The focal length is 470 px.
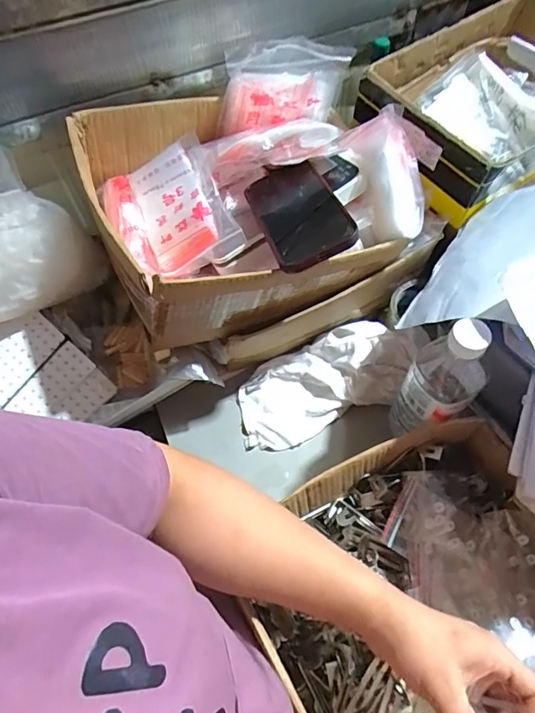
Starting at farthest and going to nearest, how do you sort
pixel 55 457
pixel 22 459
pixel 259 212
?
pixel 259 212, pixel 55 457, pixel 22 459

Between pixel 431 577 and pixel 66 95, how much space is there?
62.2cm

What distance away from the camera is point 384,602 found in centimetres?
35.3

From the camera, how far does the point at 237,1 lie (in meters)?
0.503

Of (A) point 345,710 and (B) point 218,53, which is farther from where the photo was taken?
(B) point 218,53

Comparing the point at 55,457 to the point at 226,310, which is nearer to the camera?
the point at 55,457

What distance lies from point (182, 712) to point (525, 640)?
370 millimetres

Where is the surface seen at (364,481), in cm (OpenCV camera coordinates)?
(9.8, 12.7, 47.8)

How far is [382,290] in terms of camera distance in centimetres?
60.6

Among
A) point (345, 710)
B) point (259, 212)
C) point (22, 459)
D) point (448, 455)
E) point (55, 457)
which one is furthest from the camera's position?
point (259, 212)

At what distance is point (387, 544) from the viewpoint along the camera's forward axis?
454 mm

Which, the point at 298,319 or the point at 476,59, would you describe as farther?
the point at 476,59

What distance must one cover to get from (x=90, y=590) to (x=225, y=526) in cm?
15.1

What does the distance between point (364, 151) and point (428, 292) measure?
17.7cm

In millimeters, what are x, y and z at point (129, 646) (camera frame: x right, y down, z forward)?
(-66, 139, 226)

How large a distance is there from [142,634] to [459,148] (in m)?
0.543

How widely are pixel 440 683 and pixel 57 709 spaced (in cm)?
25.1

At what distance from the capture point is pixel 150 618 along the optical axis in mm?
244

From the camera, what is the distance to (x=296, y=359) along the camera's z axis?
25.10 inches

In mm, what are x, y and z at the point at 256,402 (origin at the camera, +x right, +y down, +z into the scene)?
(-14, 61, 618)

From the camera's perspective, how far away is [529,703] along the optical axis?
322mm

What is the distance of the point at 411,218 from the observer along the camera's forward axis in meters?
0.514

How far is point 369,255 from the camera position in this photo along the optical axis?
521mm
